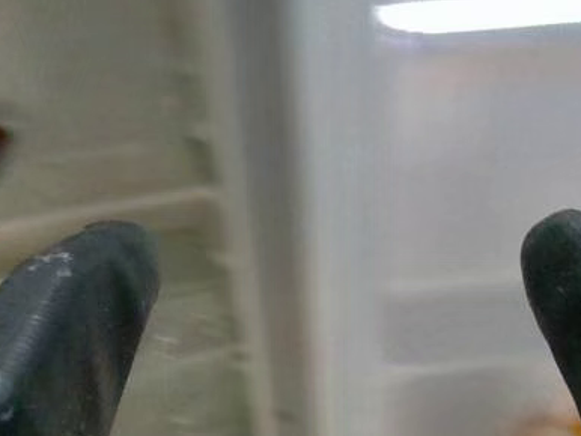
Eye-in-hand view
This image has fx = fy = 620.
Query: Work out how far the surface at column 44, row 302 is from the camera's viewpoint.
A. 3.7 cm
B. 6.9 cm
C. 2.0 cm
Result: B.
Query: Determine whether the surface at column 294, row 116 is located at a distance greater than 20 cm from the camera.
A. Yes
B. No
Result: A.
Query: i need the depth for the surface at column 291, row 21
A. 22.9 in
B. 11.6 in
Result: B.
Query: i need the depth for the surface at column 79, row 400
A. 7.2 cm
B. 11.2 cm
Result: A.
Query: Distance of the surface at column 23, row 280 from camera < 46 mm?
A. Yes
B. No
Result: B.
